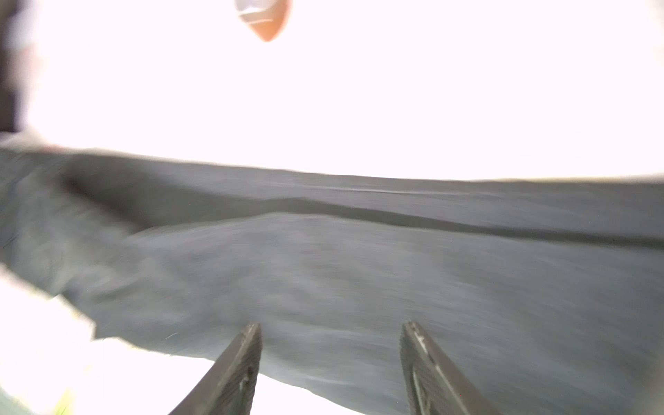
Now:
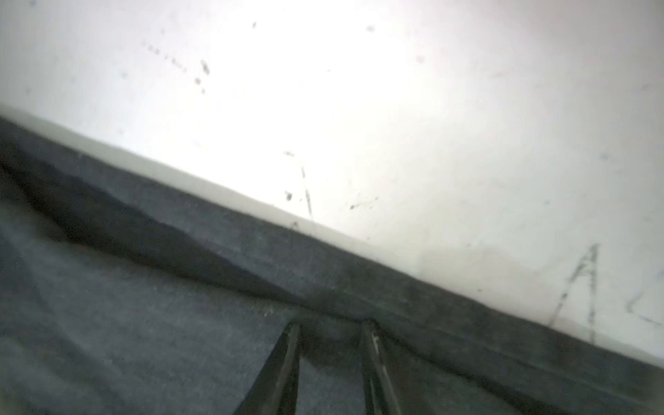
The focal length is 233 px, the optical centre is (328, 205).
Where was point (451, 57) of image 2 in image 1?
[278, 102]
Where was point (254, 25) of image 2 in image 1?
[213, 119]
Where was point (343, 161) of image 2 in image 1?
[254, 154]
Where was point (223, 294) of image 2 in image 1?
[224, 226]
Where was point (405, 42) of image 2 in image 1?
[262, 103]
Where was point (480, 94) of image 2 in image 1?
[292, 110]
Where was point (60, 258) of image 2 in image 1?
[164, 233]
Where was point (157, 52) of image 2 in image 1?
[184, 142]
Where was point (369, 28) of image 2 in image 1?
[249, 104]
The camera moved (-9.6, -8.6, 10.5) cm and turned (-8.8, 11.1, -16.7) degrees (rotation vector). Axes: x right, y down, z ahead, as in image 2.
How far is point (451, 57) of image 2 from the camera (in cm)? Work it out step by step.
Same point in image 1: (278, 102)
Lens distortion: small, but non-square pixels can throw off triangulation
Depth ≈ 8.3 cm
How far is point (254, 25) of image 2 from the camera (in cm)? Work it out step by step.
Same point in image 1: (213, 119)
Lens distortion: small, but non-square pixels can throw off triangulation
Depth ≈ 9.0 cm
